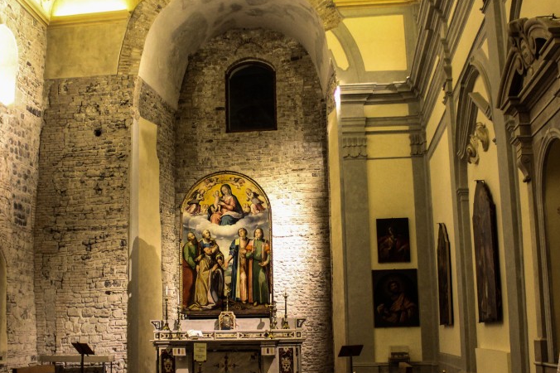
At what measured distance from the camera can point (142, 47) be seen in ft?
52.6

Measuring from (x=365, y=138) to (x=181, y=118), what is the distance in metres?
6.12

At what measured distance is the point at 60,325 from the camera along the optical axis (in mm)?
15169

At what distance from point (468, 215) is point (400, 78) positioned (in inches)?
208

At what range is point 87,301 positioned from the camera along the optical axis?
15.2 metres

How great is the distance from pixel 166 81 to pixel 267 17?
2.92 m

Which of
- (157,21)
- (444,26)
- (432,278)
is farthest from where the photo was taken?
(157,21)

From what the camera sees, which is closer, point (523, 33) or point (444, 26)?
point (523, 33)

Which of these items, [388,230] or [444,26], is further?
[388,230]

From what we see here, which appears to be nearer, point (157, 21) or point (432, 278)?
point (432, 278)

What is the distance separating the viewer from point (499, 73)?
7.20 meters

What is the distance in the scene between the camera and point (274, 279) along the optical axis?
1722 centimetres

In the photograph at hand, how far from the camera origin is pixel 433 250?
13154mm

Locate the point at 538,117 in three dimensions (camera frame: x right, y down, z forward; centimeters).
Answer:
(210, -56, 615)

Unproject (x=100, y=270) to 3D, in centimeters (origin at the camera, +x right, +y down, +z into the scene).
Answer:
(-381, 179, 1535)

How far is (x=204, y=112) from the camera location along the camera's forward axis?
18507mm

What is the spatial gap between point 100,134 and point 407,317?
7574 millimetres

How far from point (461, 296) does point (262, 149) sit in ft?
29.8

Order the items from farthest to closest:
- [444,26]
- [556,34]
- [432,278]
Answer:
1. [432,278]
2. [444,26]
3. [556,34]

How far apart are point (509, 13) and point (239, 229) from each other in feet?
36.9

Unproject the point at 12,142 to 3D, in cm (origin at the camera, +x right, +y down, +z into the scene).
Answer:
(-546, -90, 1463)

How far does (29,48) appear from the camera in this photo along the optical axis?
15551mm

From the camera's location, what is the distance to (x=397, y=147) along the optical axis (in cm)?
1411
